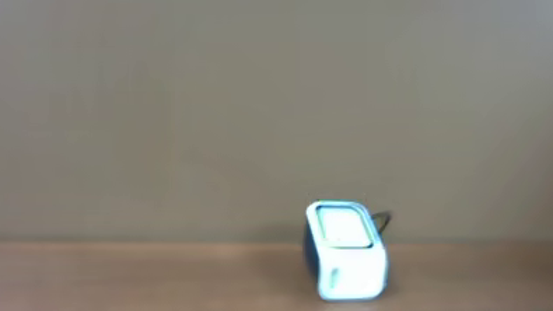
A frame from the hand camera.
### Looking from the camera, how much further away is the surface at <448, 192> than the surface at <83, 44>, in metres? Roughly is fine.
About 0.17 m

### Find the distance between the scanner seen at <346, 251> and the camera. (Unit: metres) Roughly is fine.
About 0.57 m

### What's the camera depth reading for the surface at <329, 59>, in metres? Roughly is fine.
About 0.64 m

### Work out how far the surface at <448, 192> is from the scanner seen at <346, 251>. (Unit: metres) Roughly is fine.
About 0.27 m

### Please verify whether the lens is less than 0.4 m from the surface at <290, 285>.
No

### From the camera, how far is the surface at <53, 271>, in metres? Roughly is fine.
About 0.57 m

### Camera-wise, the surface at <70, 31> or the surface at <546, 88>, which is closer?
The surface at <70, 31>

